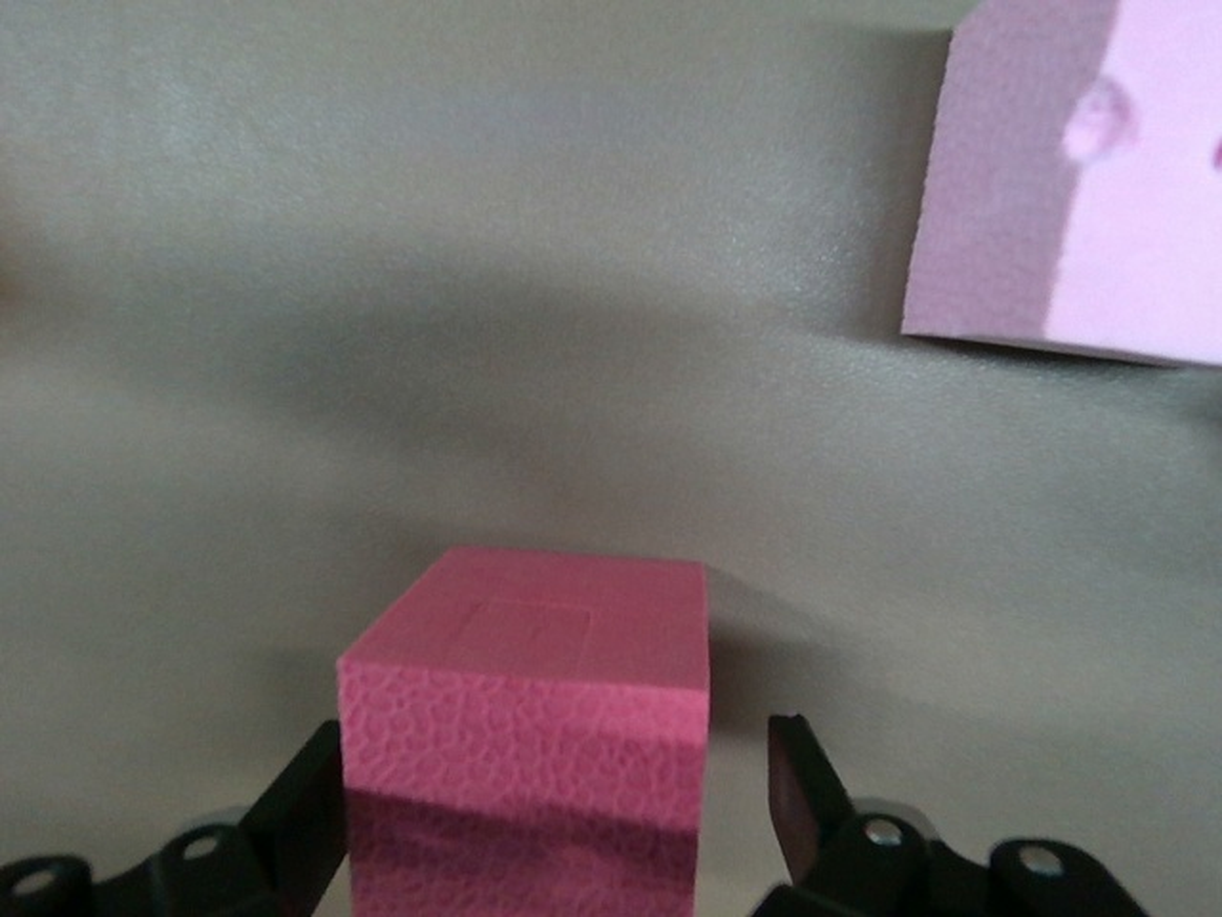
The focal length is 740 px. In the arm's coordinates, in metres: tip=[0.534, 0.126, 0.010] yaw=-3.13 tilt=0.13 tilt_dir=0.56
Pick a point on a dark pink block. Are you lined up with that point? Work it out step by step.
Dark pink block: pixel (529, 707)
Spot straight below the gripper: (566, 730)
Error right in the picture ≈ 0.002 m
Error up in the picture ≈ 0.032 m
Picture right, in the arm's axes = (cos(yaw), sin(yaw)) = (cos(-3.13), sin(-3.13)) = (-1.000, -0.012)
Picture up, in the arm's axes = (-sin(yaw), cos(yaw)) = (0.012, -1.000)
Move = error right × picture right + error up × picture up = 0.002 × (-1.000, -0.012) + 0.032 × (0.012, -1.000) = (-0.002, -0.032) m
Target = tip + move = (0.534, 0.126) + (-0.002, -0.032) = (0.532, 0.094) m
Distance to move = √((-0.002)² + (-0.032)²) = 0.032 m
Lined up (within 0.02 m)? 0.032 ≥ 0.02, so no
